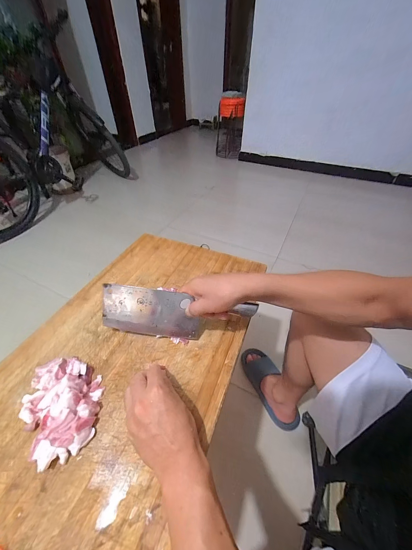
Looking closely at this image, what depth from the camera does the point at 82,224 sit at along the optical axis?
1.96 metres

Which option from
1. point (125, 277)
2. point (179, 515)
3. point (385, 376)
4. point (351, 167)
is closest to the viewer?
point (179, 515)

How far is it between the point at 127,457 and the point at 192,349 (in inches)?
6.94

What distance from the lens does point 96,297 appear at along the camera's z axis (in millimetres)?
498

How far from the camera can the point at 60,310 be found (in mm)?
479

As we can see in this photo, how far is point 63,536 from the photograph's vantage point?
24.9 cm

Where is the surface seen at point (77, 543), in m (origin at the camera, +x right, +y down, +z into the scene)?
(-0.145, 0.302, 0.245)

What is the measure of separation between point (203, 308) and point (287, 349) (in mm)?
320

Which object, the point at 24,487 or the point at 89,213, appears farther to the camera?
the point at 89,213

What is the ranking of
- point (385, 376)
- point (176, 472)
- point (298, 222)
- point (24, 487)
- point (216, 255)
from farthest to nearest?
point (298, 222)
point (216, 255)
point (385, 376)
point (24, 487)
point (176, 472)

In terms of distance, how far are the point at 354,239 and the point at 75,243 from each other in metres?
2.26

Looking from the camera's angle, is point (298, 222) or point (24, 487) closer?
point (24, 487)

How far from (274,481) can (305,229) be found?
1.45 m

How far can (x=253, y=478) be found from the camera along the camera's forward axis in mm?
621

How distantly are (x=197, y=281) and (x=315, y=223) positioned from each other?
5.161 feet

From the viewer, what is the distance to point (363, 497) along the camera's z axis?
355mm

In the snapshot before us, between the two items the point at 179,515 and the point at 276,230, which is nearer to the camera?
the point at 179,515

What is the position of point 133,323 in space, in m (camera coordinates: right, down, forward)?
(-0.139, 0.093, 0.416)

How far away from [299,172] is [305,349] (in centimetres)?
237.9

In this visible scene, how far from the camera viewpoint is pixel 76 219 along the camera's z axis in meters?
1.92

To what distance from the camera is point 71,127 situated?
6.708ft

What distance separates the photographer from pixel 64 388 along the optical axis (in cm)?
32.6

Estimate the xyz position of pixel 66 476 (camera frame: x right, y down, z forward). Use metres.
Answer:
(-0.183, 0.264, 0.285)
